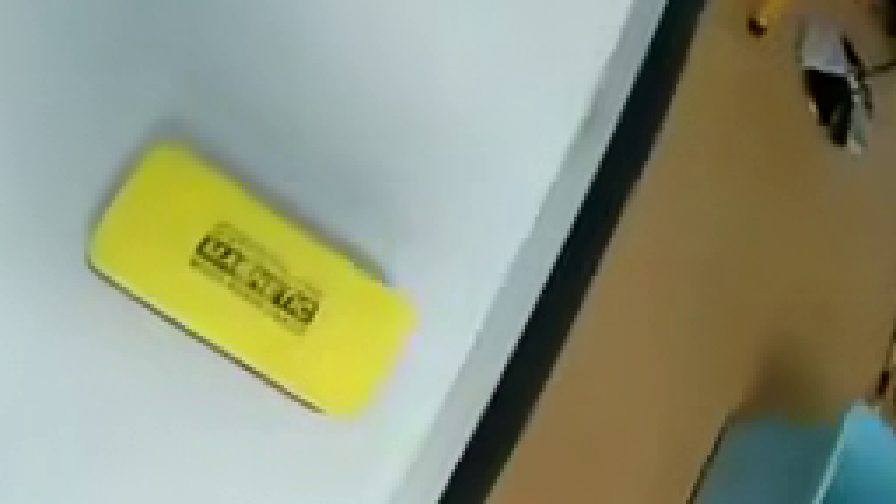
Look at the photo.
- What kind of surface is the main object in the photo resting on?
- A smooth, pale flat surface with a dark edge
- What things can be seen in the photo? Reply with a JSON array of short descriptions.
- ["yellow magnetic eraser", "white surface with a dark edge", "brown floor", "light blue object in the bottom right corner", "black and white item on the floor"]
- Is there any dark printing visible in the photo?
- Yes, there is.
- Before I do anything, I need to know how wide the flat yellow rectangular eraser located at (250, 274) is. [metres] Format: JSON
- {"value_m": 0.051}
